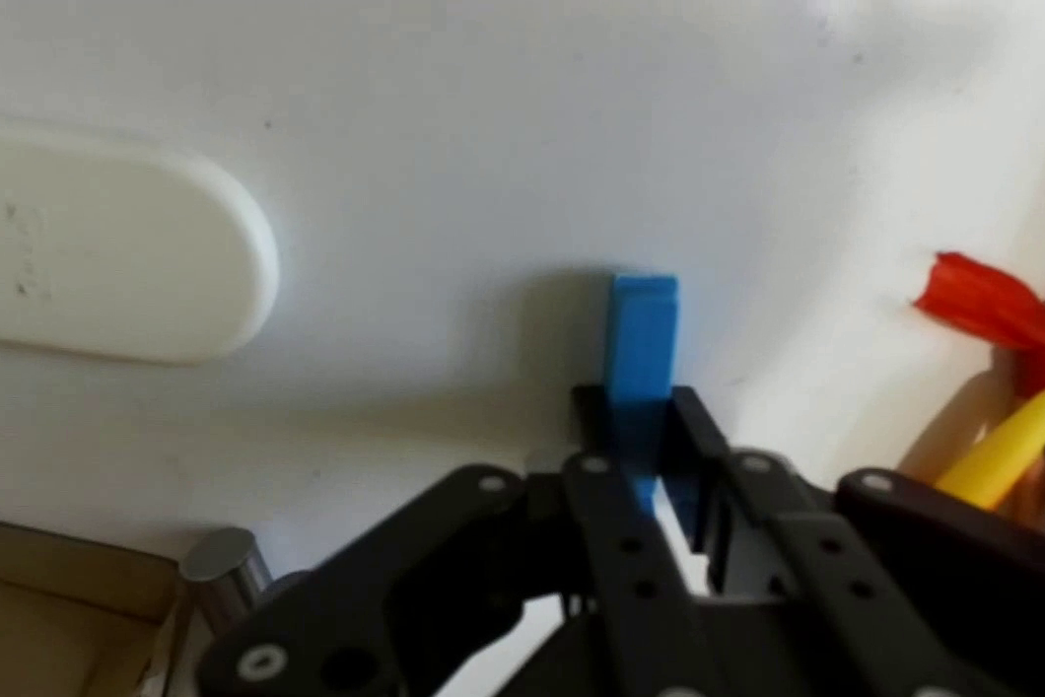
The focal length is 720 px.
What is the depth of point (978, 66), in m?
0.139
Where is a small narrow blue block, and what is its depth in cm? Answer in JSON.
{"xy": [640, 297], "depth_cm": 14.9}
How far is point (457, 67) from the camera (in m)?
0.137
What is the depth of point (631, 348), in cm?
15.2
